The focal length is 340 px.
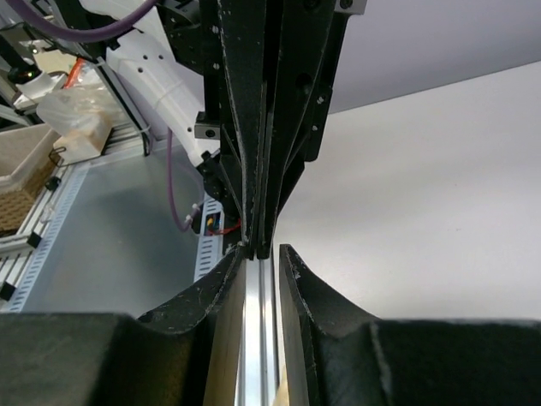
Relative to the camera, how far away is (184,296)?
8.9 centimetres

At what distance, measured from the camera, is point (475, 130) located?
23.26 inches

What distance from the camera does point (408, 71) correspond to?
750mm

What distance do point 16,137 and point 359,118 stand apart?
40.31 inches

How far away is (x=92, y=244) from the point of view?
66.8 cm

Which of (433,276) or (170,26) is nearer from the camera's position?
(170,26)

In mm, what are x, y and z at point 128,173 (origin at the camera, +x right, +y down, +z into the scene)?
(-339, -70, 799)

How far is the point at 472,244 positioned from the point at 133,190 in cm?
66.0

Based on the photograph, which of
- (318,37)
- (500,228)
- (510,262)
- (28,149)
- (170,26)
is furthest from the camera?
(28,149)

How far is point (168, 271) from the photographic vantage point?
572 millimetres

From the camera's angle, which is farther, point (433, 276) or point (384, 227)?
point (384, 227)

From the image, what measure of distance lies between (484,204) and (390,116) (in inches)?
10.54

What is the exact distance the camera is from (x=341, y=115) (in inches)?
28.52

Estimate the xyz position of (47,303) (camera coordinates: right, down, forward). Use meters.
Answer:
(-0.403, 0.182, 0.597)

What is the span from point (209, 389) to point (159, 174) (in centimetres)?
74.7

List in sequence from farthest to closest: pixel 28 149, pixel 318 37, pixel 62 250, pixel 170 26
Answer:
1. pixel 28 149
2. pixel 62 250
3. pixel 170 26
4. pixel 318 37

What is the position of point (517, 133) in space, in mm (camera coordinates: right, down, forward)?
(417, -118, 562)

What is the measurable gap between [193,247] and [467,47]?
70.3 centimetres

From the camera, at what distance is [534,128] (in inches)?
22.00

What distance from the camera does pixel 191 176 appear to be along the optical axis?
2.389 feet

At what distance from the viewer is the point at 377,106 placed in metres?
0.711

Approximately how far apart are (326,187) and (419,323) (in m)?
0.573

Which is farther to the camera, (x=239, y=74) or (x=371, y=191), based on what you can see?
(x=371, y=191)
